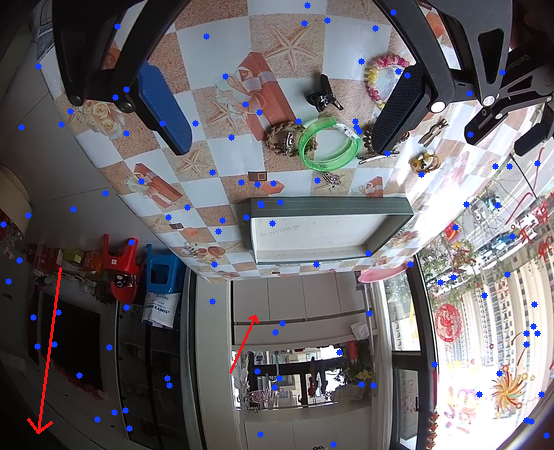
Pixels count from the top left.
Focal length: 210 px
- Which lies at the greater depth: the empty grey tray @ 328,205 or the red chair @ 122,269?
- The red chair
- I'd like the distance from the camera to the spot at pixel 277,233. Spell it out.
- Four hundred twenty-four millimetres
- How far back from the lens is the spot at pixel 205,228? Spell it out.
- Three hundred ninety-six millimetres
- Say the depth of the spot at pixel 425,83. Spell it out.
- Fifty-four millimetres
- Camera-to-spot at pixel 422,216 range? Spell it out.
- Four hundred eleven millimetres
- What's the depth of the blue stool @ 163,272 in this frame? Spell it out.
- One thousand six hundred thirty-six millimetres
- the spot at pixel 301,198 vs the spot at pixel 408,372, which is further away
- The spot at pixel 408,372
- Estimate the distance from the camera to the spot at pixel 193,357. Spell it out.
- One thousand two hundred twenty-two millimetres
